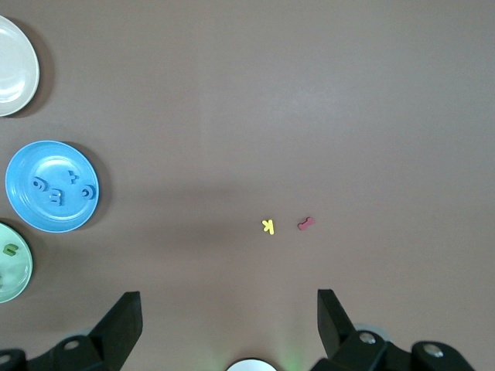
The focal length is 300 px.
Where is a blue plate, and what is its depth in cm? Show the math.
Location: (52, 188)
Opposite edges: (5, 186), (98, 186)
Size in pixels = 98 − 5 = 93 px
True size ≈ 19.3 cm
Depth = focal length × true size ÷ size in pixels = 300 × 19.3 ÷ 93 = 62.3 cm
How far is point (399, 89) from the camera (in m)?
0.609
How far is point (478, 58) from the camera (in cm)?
59.6
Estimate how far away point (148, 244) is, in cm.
67.1
